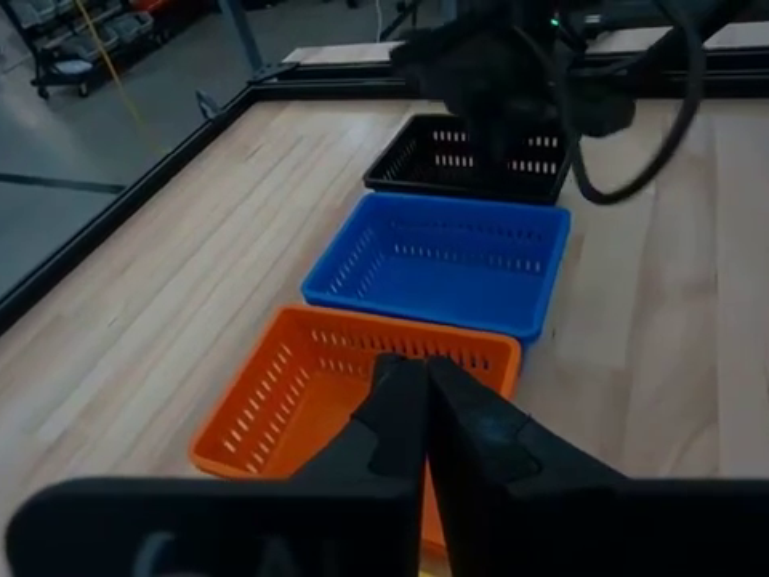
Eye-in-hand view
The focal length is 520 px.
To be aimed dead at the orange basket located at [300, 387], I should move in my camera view down.
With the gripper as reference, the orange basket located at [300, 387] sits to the left.
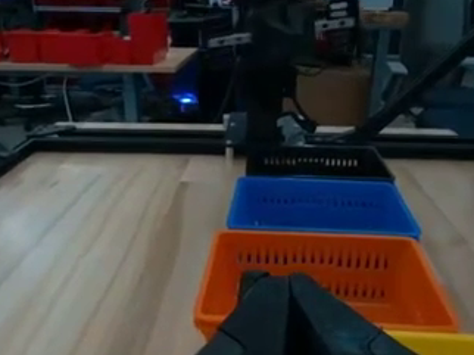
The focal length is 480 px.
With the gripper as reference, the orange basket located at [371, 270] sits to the right.
